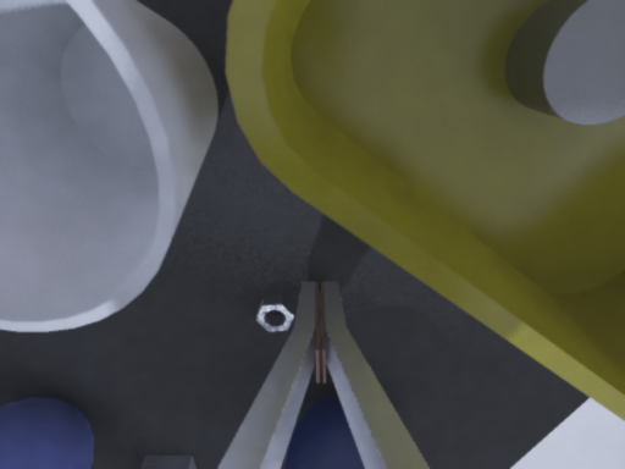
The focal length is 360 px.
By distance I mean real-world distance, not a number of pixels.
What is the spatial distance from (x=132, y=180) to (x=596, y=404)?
5.775ft

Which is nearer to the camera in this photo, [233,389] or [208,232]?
[208,232]

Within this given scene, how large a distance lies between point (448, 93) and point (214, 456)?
0.842 ft

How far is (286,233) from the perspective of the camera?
0.521 ft

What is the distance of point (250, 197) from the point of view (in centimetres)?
15.1

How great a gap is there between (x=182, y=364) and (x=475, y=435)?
0.184m

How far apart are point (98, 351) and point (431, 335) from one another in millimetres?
180

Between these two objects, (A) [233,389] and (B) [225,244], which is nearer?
(B) [225,244]

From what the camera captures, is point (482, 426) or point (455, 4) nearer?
point (455, 4)

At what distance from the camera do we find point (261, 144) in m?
0.071

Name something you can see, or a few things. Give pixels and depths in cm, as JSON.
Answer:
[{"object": "nut", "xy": [272, 319], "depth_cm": 17.8}, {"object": "ball", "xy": [324, 439], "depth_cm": 16.4}, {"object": "cup", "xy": [93, 154], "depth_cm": 13.6}, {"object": "cylinder", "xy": [570, 60], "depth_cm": 9.9}]

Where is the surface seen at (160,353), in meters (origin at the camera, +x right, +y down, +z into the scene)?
(-0.083, 0.065, 0.196)

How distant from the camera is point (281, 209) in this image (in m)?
0.153

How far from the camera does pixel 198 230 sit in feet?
0.522

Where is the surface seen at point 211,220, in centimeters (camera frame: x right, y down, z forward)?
(-4.4, -0.6, 15.7)

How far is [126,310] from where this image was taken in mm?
182

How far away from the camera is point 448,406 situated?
0.210 m

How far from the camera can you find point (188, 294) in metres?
0.177
